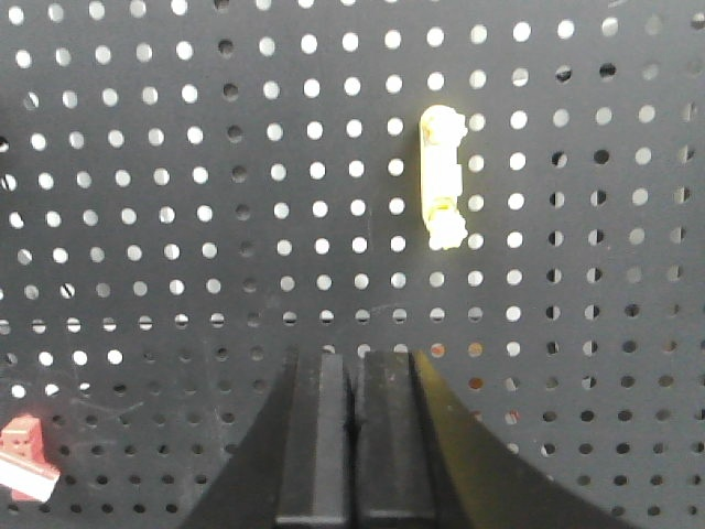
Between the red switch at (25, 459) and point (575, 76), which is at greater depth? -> the red switch at (25, 459)
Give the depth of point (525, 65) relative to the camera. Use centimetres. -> ~20.9 centimetres
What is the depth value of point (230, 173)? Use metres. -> ~0.224 metres
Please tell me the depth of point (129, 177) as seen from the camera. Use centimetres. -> ~22.6 centimetres
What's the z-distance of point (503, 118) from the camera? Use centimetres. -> ~21.4 centimetres
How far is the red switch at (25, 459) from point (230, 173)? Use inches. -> ~6.3 inches
